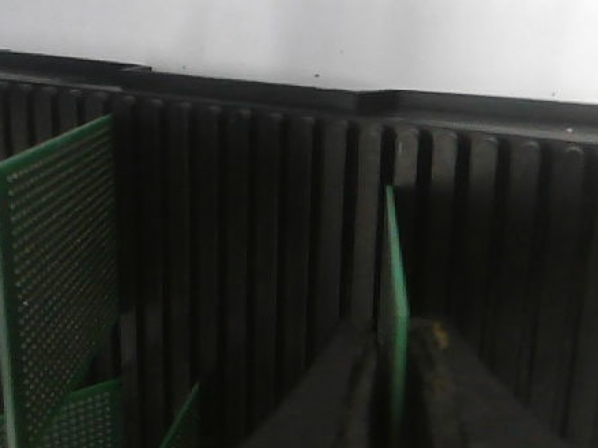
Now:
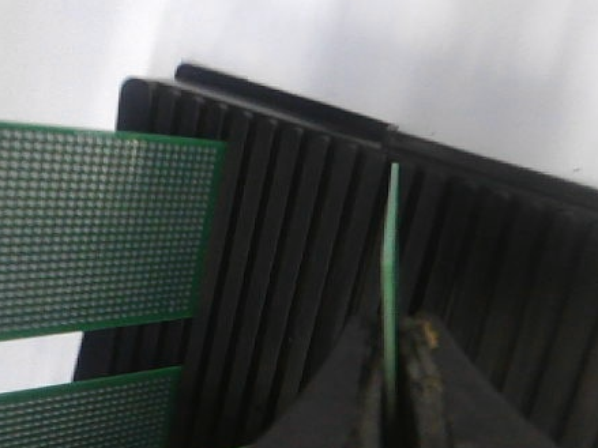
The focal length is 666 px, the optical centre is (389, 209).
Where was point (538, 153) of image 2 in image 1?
[280, 66]
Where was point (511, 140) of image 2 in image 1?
[254, 60]
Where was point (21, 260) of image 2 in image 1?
out of view
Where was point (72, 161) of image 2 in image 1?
out of view
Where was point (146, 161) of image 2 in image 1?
out of view
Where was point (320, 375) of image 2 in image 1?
on the gripper
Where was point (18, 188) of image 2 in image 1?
out of view
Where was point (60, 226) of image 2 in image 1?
out of view
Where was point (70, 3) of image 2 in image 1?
out of view
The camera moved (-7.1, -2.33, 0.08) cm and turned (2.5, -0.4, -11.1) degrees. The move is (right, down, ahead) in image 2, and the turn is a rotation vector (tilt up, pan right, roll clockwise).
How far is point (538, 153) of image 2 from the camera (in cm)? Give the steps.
Match in image 1: (280, 66)
Lens distortion: small
Corrected for the turn = (280, 66) rotated by (-2.5, 0.4, 11.1) degrees = (312, 78)
Shift in x = 312 - 538 = -226 px
Pixels from centre = 312 - 389 = -77 px
Depth = (focal length * move right - pixels from centre * move ahead) / shift = (666 * (-7.1) - (-77) * 0.08) / (-226) = (-4728.6 - (-6.16)) / (-226) = -4722.44 / (-226) = 20.9 cm
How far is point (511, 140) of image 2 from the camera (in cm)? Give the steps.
Match in image 1: (254, 60)
Lens distortion: small
Corrected for the turn = (254, 60) rotated by (-2.5, 0.4, 11.1) degrees = (288, 68)
Shift in x = 288 - 511 = -223 px
Pixels from centre = 288 - 389 = -101 px
Depth = (focal length * move right - pixels from centre * move ahead) / shift = (666 * (-7.1) - (-101) * 0.08) / (-223) = (-4728.6 - (-8.08)) / (-223) = -4720.52 / (-223) = 21.2 cm
